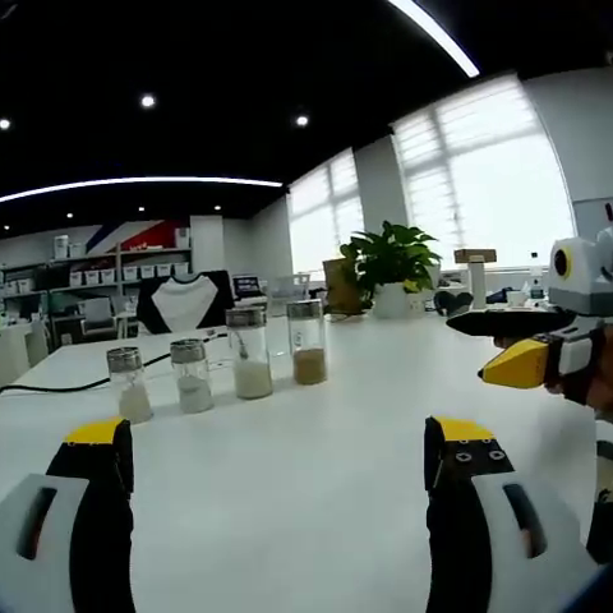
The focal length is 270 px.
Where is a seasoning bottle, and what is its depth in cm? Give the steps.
Position in the image: (244, 322)
Opposite edges: (244, 308), (253, 397)
Apparent size = √((253 − 244)² + (397 − 308)²) = 89 px
Physical size ≈ 12.0 cm
Depth = focal length × physical size ÷ apparent size = 270 × 12.0 ÷ 89 = 36.4 cm
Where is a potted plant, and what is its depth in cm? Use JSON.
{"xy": [390, 262], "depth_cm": 91.6}
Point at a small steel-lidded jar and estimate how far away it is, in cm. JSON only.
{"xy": [188, 356], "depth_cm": 30.3}
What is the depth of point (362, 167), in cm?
291.2
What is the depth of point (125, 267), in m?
4.343
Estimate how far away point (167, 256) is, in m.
4.831
